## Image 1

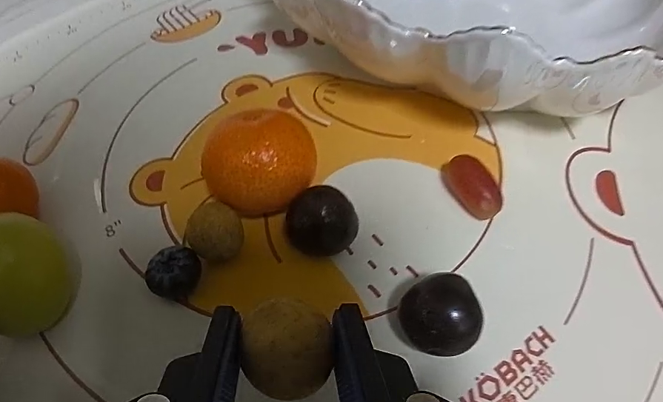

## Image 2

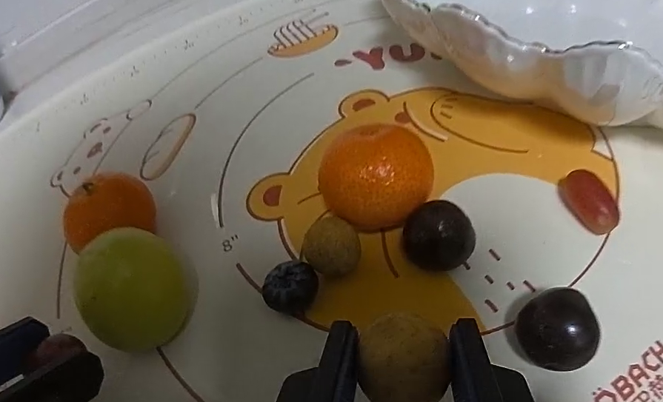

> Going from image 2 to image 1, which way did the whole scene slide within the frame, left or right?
left
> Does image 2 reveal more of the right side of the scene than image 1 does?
no
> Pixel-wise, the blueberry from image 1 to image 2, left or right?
right
